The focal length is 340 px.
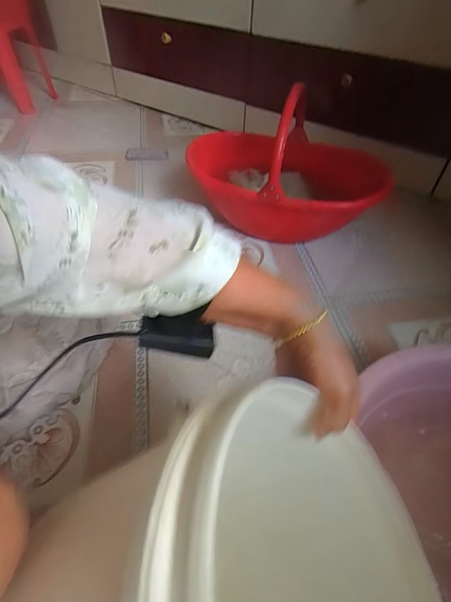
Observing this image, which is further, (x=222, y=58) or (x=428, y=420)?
(x=222, y=58)

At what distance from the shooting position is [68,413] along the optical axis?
1.987ft

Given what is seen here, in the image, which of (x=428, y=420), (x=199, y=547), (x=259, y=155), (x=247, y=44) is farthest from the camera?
(x=247, y=44)

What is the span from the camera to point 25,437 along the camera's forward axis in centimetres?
57.1

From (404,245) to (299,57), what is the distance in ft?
2.465

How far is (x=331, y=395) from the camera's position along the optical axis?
28.0cm

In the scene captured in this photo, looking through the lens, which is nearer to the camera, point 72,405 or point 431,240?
point 72,405

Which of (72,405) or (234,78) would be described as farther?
(234,78)

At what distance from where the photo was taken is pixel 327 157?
3.181ft

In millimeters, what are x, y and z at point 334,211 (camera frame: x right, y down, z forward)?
(253, -206, 792)

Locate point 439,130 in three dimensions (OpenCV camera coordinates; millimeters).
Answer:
(751, -598, 1201)

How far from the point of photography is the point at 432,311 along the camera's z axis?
802 mm

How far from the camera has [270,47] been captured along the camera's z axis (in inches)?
46.00

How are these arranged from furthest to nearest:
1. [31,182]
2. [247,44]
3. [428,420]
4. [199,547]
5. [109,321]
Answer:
[247,44] → [109,321] → [428,420] → [31,182] → [199,547]

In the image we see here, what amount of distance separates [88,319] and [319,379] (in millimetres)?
513

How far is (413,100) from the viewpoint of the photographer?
3.619 feet

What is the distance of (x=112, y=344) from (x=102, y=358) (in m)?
0.034

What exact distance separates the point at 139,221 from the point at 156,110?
151.9 centimetres

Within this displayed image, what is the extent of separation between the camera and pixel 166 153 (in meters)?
1.213

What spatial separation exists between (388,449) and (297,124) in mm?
852

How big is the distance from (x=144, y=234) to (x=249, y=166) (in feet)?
2.886

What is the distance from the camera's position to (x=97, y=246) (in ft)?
0.770

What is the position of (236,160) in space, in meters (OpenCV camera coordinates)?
(0.034, -0.420, 1.021)
